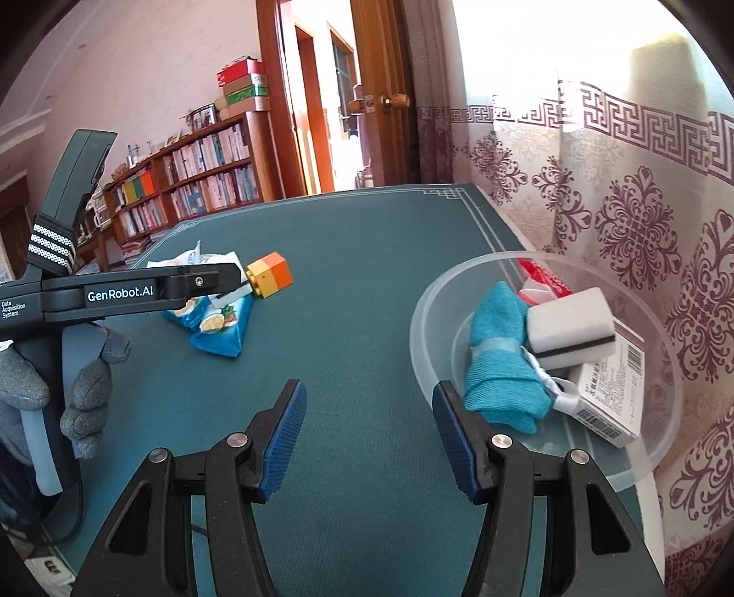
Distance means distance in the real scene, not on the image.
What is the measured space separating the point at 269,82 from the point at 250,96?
177 millimetres

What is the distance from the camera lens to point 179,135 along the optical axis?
1278mm

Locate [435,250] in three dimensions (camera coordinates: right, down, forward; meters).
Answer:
(0.082, -0.073, 0.331)

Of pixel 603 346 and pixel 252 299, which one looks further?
pixel 252 299

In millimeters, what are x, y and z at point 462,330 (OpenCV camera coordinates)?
(77, 16, 221)

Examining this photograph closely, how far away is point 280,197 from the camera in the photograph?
1519 mm

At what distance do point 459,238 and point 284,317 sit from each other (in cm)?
23.8

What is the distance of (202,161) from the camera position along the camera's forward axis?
1306 millimetres

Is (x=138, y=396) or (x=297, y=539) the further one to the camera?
(x=138, y=396)

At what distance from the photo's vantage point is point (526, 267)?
8.90 inches

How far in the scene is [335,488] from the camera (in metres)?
0.137

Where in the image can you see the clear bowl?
(661, 441)

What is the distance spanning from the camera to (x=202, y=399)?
7.68 inches

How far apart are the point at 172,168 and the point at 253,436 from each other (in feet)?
6.582

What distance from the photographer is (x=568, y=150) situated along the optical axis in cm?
18.9

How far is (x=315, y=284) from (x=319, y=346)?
96 millimetres

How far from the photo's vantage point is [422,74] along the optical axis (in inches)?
29.29

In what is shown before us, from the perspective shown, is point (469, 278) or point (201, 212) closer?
point (469, 278)
